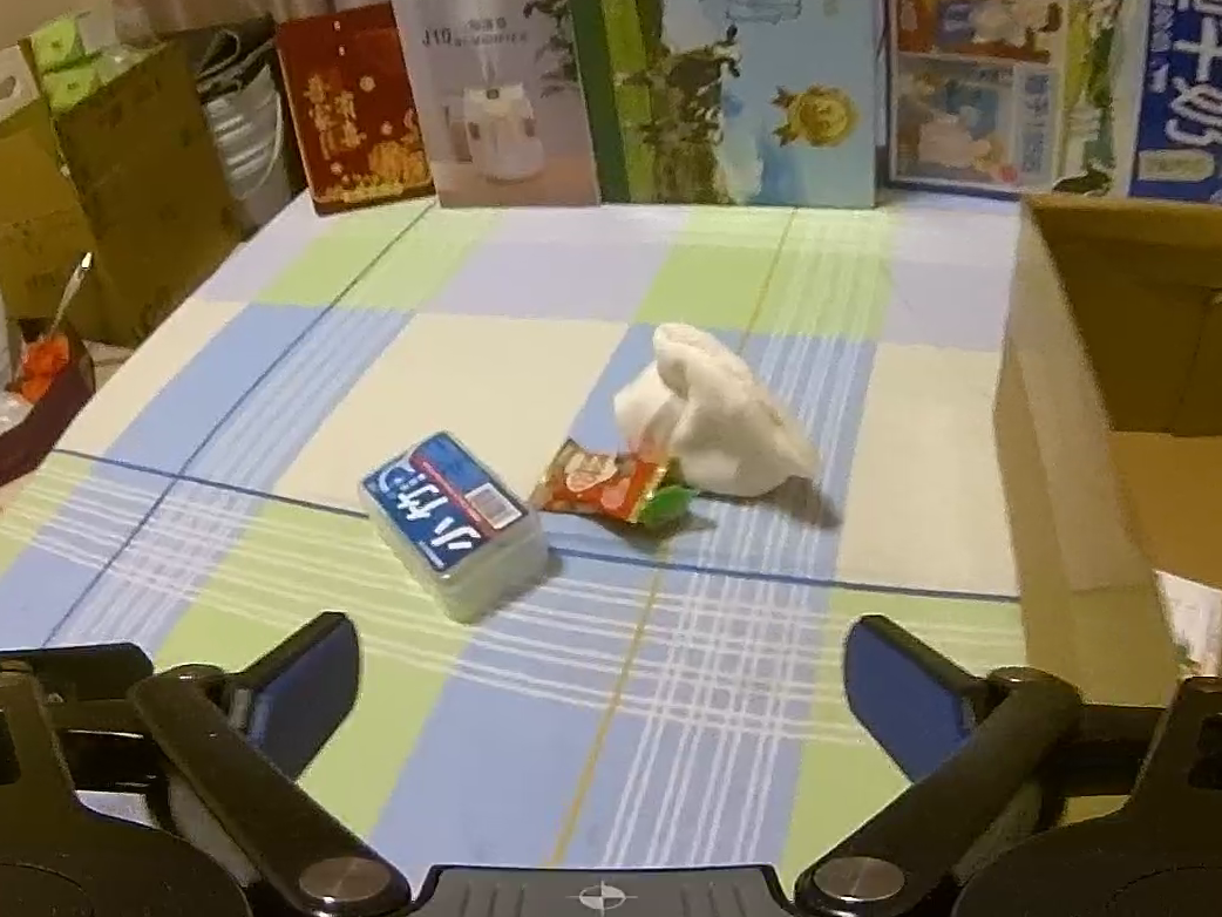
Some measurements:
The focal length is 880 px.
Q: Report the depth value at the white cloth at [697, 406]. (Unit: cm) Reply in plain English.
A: Relative to the camera, the white cloth at [697, 406] sits at a depth of 37.3cm.
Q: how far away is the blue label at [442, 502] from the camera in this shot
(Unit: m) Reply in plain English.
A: The camera is separated from the blue label at [442, 502] by 0.374m.
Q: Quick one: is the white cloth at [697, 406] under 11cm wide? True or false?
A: True.
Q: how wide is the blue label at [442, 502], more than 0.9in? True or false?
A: True.
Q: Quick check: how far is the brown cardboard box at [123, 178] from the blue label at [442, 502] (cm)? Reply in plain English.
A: Taking depth into account, the brown cardboard box at [123, 178] and the blue label at [442, 502] are 101.4cm apart.
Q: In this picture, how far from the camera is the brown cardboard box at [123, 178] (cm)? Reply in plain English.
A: The estimated depth of the brown cardboard box at [123, 178] from the camera is 109.2cm.
